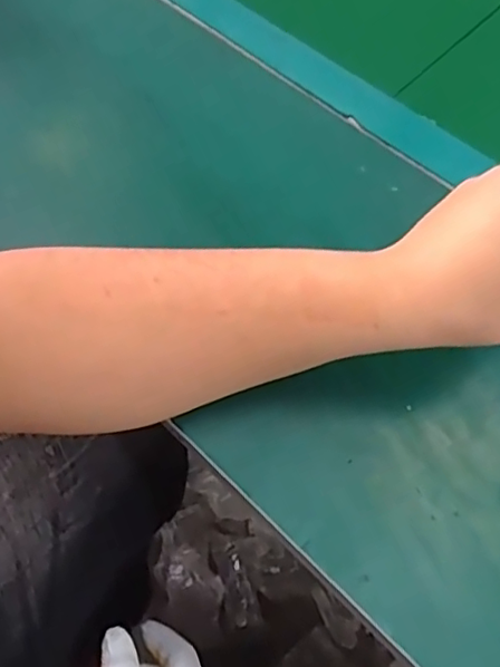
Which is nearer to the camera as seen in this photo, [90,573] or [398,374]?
[398,374]

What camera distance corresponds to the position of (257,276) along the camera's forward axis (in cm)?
31.1

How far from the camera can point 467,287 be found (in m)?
0.305

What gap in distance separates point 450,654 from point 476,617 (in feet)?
0.073

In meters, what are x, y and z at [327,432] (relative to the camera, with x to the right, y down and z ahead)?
(0.040, 0.053, 0.371)

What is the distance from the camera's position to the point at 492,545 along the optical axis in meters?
0.360

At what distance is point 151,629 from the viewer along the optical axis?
0.501 metres

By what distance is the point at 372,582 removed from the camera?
344 millimetres

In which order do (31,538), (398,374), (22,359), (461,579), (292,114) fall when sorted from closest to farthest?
(22,359)
(461,579)
(398,374)
(31,538)
(292,114)

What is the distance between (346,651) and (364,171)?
70.9 cm

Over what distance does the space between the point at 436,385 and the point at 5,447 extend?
28.7 centimetres

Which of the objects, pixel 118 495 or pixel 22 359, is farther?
pixel 118 495

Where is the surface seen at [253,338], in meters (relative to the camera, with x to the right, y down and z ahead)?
(0.000, 0.001, 0.316)

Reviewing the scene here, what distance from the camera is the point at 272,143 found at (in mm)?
572

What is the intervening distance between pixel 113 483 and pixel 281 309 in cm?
23.9

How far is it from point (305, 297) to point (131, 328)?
0.279 feet

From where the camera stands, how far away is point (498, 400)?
392 millimetres

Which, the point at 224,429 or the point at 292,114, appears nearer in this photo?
the point at 224,429

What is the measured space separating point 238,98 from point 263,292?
30.2 cm

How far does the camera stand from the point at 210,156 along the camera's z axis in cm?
58.4

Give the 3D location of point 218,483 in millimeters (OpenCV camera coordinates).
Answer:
(-56, 225, 997)

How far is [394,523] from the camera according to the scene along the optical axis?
0.359 meters

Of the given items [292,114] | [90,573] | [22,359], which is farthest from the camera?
[292,114]
